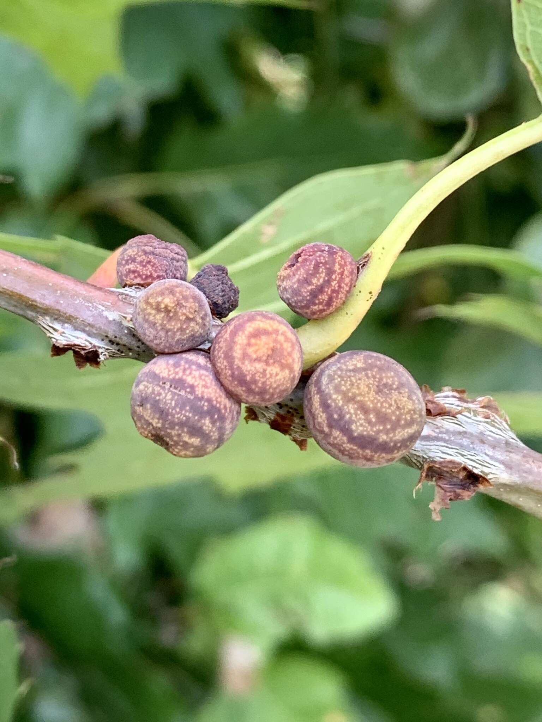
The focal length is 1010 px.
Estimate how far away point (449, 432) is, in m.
0.05
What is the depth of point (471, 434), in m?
0.05
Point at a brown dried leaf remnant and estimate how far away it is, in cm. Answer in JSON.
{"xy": [450, 484], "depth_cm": 4.7}
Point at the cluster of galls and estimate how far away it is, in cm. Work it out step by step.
Position in the image: (258, 359)
Endpoints: (119, 281), (423, 419)
Apparent size = sqrt((423 - 119)^2 + (419 - 281)^2) = 334 px
Actual size: about 1.5 cm
Depth = focal length * actual size / apparent size = 1010 * 1.5 / 334 = 4.5 cm
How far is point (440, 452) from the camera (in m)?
0.05
